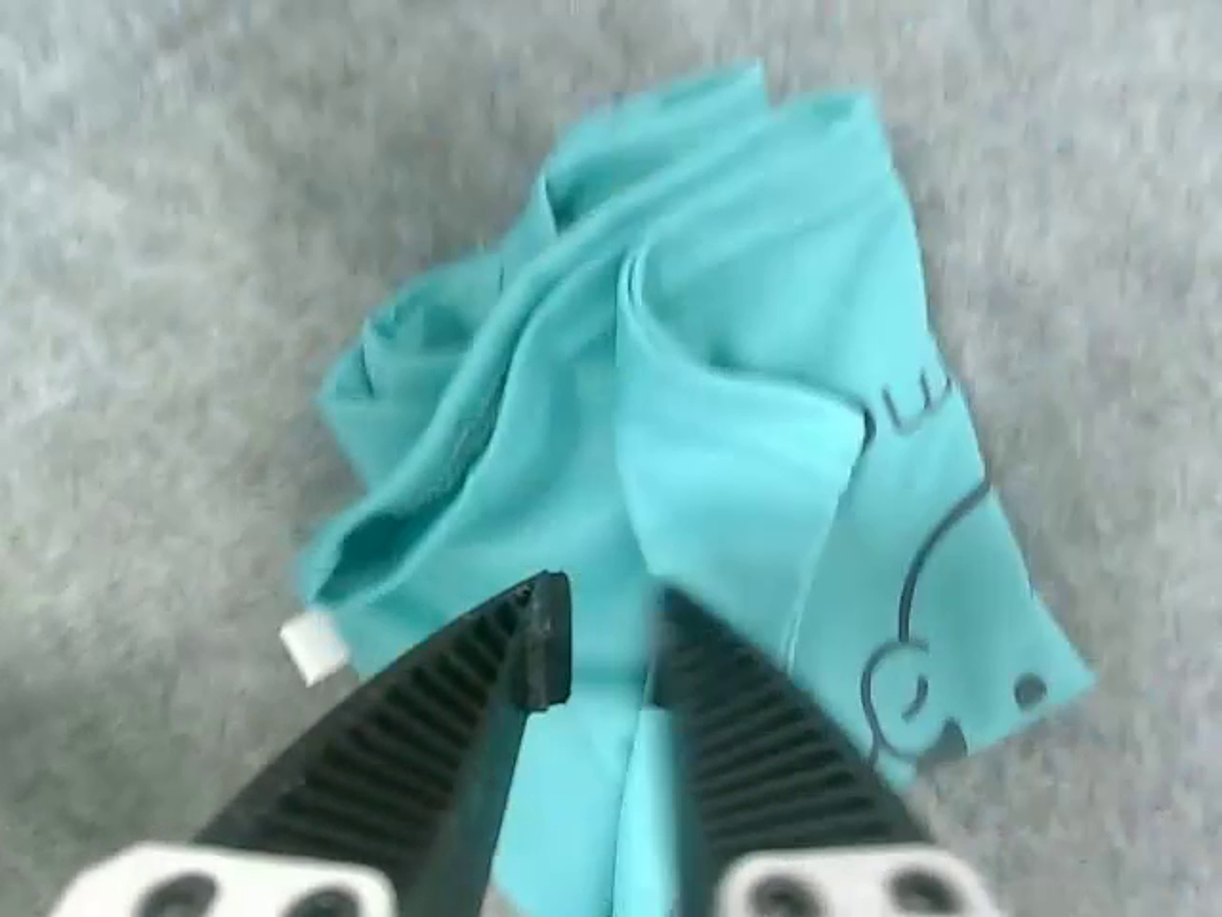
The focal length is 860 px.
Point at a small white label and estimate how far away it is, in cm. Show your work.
Pixel: (312, 644)
Endpoints: (297, 614), (330, 675)
Apparent span = sqrt((330 - 297)^2 + (675 - 614)^2) = 69 px
True span ≈ 1.8 cm
Depth = focal length * true span / apparent span = 860 * 1.8 / 69 = 22.4 cm
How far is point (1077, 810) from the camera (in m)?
0.24
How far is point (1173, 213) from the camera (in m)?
0.22
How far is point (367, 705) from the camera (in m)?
0.10
